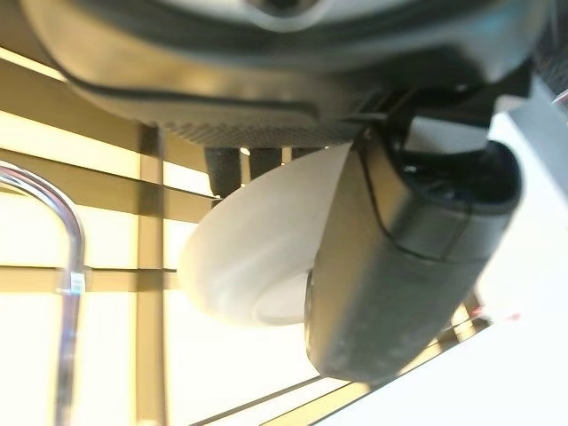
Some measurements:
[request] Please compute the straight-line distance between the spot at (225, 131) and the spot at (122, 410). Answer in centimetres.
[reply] 43.9cm
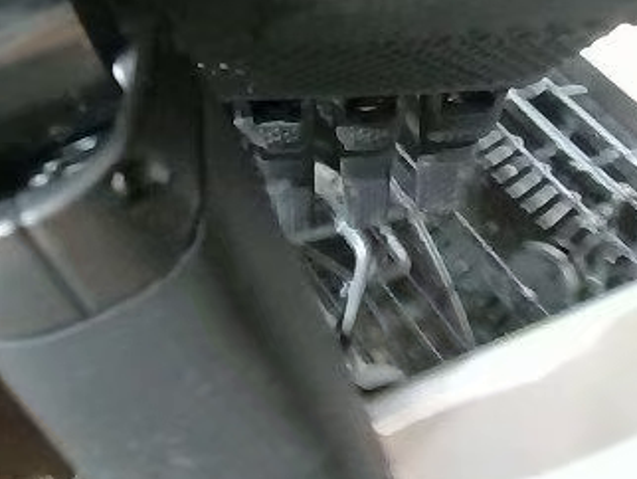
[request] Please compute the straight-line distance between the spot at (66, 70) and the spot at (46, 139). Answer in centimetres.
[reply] 0.6cm
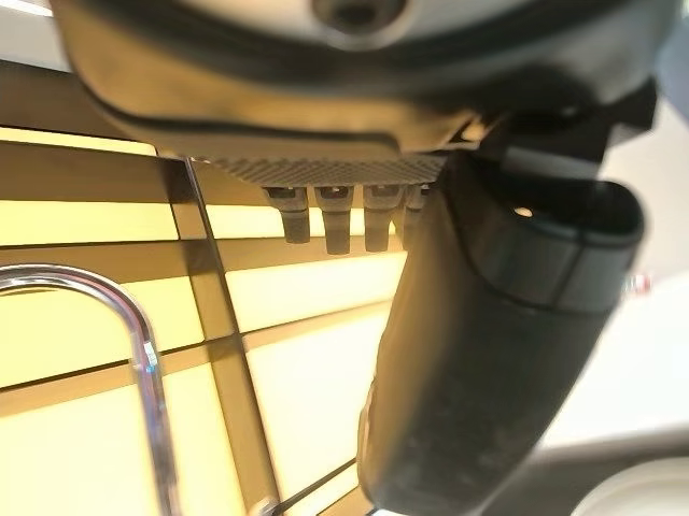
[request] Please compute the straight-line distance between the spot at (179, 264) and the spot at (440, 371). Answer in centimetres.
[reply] 53.4cm
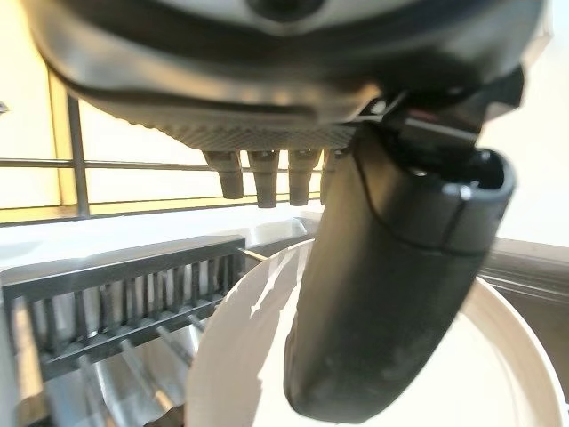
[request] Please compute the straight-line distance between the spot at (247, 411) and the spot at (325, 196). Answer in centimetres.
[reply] 13.3cm
